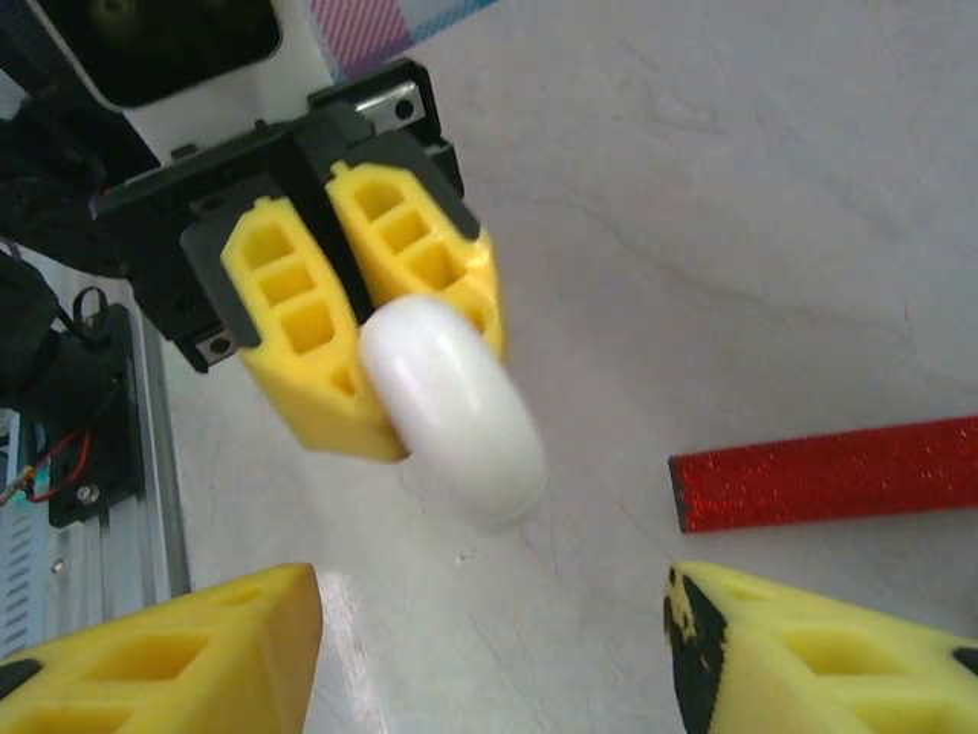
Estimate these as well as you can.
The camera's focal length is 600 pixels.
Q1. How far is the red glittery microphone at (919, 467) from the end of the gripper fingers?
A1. 251 millimeters

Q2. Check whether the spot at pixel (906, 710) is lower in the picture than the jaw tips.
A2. yes

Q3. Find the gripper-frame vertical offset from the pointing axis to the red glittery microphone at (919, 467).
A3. 80 millimeters down

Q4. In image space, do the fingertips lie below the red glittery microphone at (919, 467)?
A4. yes

